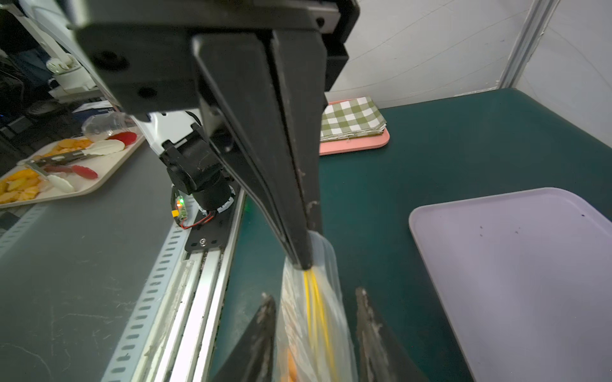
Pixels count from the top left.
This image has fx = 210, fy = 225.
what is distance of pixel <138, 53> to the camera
approx. 6.6 centimetres

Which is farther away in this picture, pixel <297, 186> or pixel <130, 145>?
pixel <130, 145>

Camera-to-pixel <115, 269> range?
approx. 36.3 centimetres

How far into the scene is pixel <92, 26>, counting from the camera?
approx. 5.6 centimetres

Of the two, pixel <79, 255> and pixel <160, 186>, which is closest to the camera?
pixel <79, 255>

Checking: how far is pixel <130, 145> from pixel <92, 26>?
approx. 72.8 centimetres

